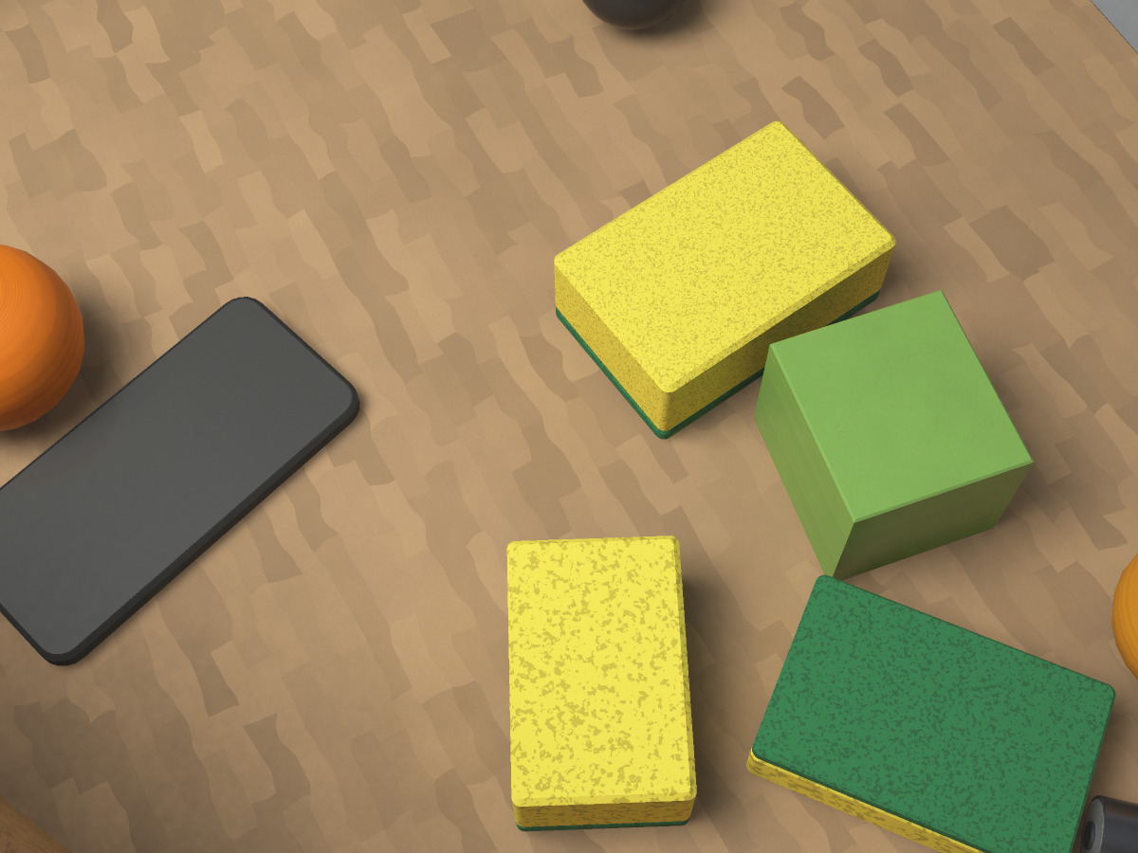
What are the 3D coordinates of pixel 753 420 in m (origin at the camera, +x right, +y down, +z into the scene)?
(0.067, -0.002, 0.573)

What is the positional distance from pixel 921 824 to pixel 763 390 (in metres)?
0.15

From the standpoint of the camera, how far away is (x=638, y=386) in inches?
21.84

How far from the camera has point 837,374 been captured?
1.695 ft

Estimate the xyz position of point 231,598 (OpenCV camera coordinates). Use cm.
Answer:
(-11.7, 6.0, 54.4)

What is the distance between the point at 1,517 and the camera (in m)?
0.55

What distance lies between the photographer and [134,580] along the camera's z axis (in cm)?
53.9

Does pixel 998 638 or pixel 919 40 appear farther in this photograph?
pixel 919 40

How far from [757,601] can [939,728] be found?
7.8 cm

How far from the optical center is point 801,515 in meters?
0.55

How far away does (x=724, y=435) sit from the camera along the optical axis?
570mm

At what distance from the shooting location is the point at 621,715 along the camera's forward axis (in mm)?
485

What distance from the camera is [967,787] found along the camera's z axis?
487 millimetres

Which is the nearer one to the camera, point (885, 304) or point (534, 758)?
point (534, 758)

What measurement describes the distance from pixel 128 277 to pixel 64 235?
0.110 ft

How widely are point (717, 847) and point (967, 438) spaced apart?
0.15 meters

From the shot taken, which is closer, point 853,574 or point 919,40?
point 853,574

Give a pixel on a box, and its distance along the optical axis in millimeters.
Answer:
(889, 435), 507 millimeters
